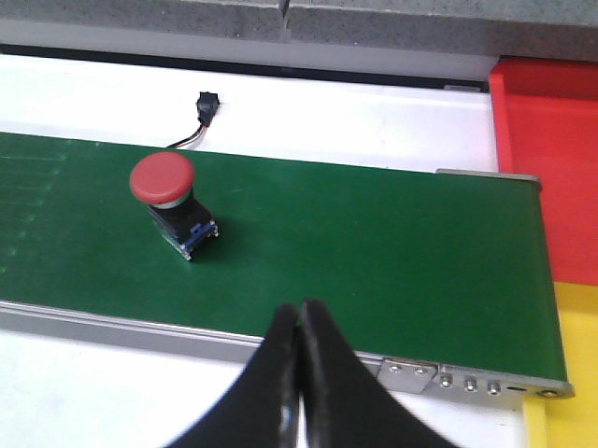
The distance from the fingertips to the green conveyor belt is 22.0 cm.
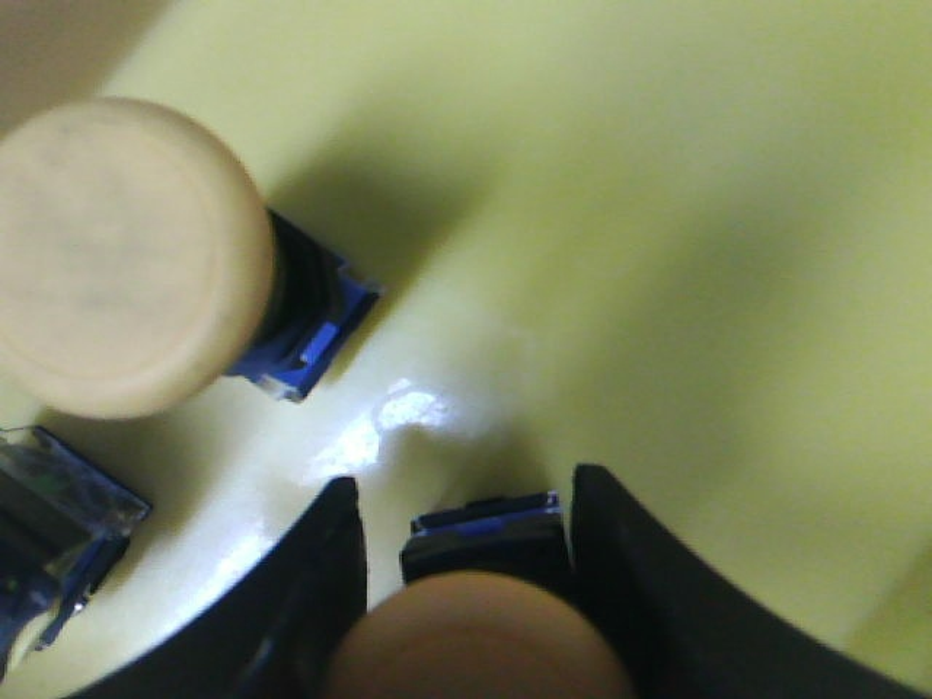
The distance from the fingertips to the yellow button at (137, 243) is 6.7 cm.
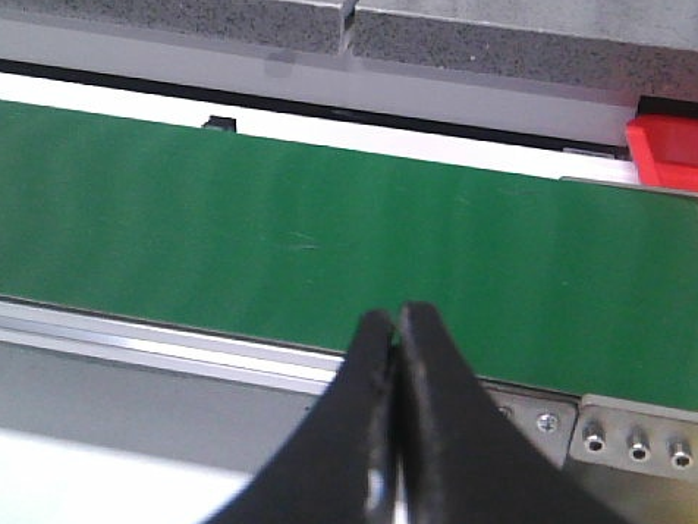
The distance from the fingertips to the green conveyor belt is 19.7 cm.
